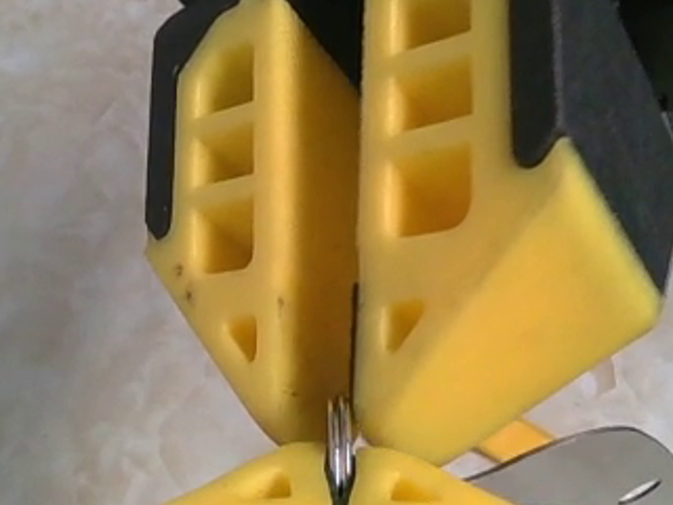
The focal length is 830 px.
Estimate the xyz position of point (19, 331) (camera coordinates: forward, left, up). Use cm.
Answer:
(36.2, 13.8, -3.4)

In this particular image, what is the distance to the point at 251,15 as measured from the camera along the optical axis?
0.12 meters

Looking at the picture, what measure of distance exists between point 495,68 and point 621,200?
0.02 meters

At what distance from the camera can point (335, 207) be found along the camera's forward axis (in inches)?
4.58

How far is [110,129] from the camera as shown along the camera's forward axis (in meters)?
0.44

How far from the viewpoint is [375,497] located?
0.08 meters

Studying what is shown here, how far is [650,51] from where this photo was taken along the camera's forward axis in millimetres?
135

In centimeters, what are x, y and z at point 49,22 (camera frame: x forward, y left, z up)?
(49.1, 17.4, 13.9)

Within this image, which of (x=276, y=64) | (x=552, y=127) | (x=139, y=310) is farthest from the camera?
(x=139, y=310)

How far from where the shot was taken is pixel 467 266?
0.09 m

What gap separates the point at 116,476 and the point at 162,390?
4.0 centimetres

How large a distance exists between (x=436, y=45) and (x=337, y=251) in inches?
1.28

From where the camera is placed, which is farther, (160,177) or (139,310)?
(139,310)

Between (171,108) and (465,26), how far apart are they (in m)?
0.05

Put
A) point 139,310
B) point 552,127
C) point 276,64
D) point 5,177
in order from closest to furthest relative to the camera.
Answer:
point 552,127 < point 276,64 < point 139,310 < point 5,177

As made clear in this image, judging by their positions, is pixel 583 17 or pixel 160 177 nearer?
pixel 583 17

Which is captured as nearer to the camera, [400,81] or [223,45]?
[400,81]

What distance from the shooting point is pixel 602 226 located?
8.9 cm

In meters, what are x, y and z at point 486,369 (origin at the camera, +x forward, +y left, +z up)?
(0.094, -0.017, -0.013)

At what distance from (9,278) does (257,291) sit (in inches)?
12.06

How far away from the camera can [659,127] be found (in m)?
0.12

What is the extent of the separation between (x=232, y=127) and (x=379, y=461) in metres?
0.05

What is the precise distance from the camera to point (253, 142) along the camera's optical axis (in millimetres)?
114
